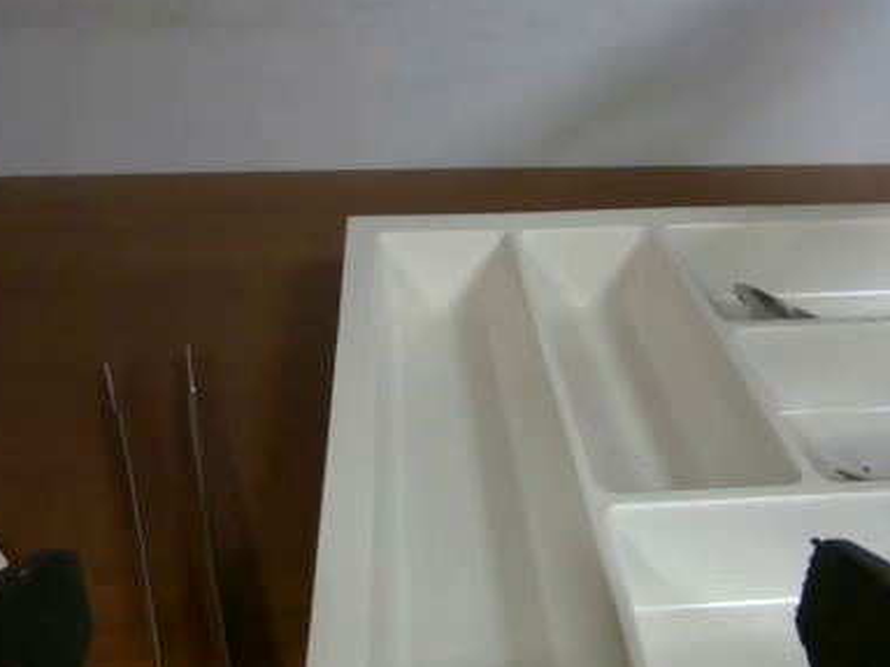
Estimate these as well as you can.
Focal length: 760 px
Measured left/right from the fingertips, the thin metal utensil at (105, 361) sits 18 cm left.
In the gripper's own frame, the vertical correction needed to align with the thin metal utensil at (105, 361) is 12 cm down.
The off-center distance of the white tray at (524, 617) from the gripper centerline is 3 cm right.
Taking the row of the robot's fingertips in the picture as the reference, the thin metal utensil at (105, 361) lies above it.
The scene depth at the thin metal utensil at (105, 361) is 40 cm.
